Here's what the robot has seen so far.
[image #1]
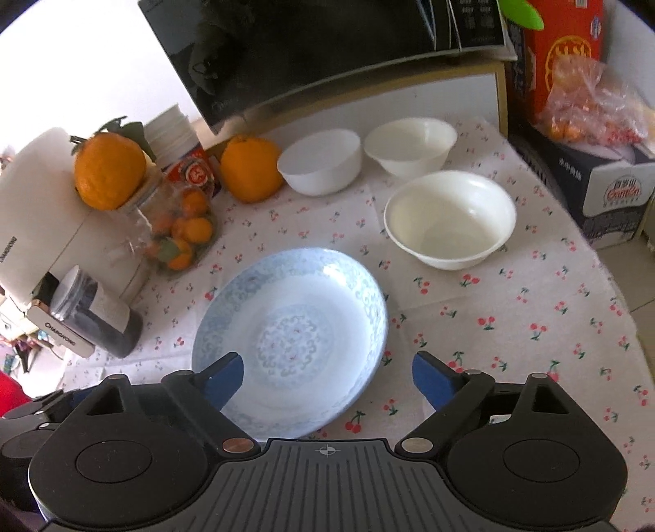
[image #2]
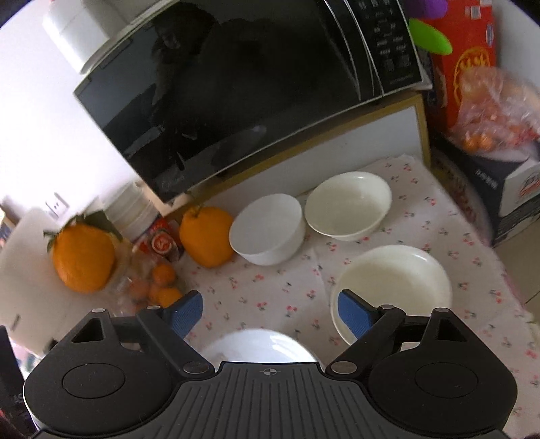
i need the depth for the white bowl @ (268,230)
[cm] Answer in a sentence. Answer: The white bowl @ (268,230) lies at roughly 36.6 cm from the camera.
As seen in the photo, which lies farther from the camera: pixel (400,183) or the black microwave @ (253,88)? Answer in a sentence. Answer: When pixel (400,183) and the black microwave @ (253,88) are compared by camera distance, the farther is pixel (400,183).
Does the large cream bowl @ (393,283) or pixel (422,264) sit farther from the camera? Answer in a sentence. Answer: Between pixel (422,264) and the large cream bowl @ (393,283), the one that lies farther from the camera is the large cream bowl @ (393,283).
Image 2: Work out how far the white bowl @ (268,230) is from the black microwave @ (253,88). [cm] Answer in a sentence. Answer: The white bowl @ (268,230) and the black microwave @ (253,88) are 19.8 cm apart.
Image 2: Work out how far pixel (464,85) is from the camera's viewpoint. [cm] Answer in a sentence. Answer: The estimated depth of pixel (464,85) from the camera is 34.5 cm.
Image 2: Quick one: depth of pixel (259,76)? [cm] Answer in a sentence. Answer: Pixel (259,76) is at a depth of 27.1 cm.
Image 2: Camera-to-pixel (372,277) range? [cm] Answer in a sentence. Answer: The depth of pixel (372,277) is 24.8 cm.
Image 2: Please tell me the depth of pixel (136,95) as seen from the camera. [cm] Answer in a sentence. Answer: The z-distance from the camera to pixel (136,95) is 25.9 cm.
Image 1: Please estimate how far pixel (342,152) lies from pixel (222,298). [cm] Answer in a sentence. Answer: Pixel (342,152) and pixel (222,298) are 24.4 cm apart.
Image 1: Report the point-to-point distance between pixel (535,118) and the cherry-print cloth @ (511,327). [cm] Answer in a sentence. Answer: The distance of pixel (535,118) from the cherry-print cloth @ (511,327) is about 54.8 cm.
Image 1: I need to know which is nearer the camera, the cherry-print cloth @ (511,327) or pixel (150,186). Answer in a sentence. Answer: Between the cherry-print cloth @ (511,327) and pixel (150,186), the one more in the foreground is the cherry-print cloth @ (511,327).
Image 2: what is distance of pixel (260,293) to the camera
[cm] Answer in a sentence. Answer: Relative to the camera, pixel (260,293) sits at a depth of 33.3 cm.
